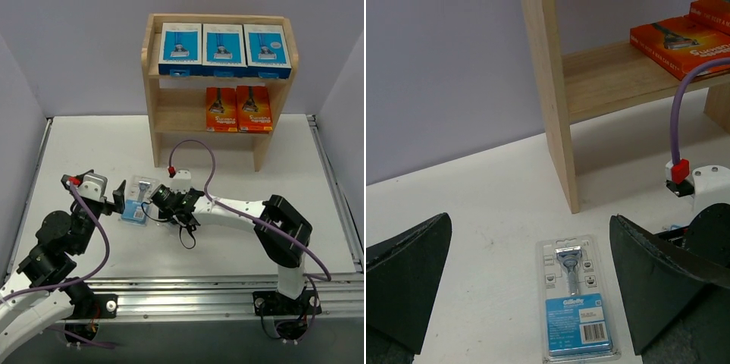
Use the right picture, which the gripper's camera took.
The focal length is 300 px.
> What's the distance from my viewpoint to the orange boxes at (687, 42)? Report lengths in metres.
0.461
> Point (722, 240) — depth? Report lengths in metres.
0.187
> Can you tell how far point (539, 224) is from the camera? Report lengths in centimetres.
55.2
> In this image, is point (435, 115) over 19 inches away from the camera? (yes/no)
Yes
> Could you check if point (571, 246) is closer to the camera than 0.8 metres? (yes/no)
Yes
